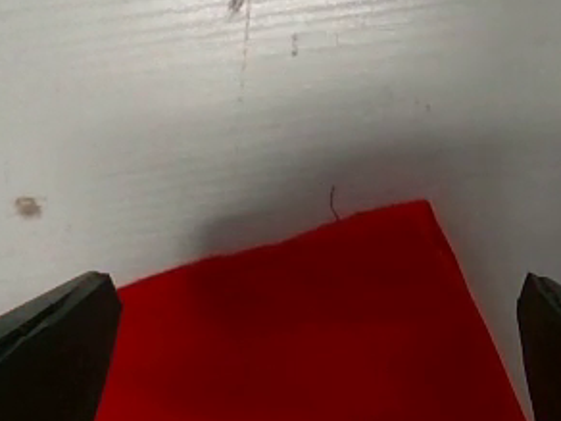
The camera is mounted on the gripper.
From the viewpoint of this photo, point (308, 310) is 18.1 centimetres away.
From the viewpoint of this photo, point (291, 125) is 16.8 centimetres away.
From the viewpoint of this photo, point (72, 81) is 17.6 centimetres away.
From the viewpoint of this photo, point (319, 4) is 15.8 centimetres away.
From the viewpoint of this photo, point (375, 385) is 18.2 centimetres away.
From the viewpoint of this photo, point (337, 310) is 17.9 centimetres away.
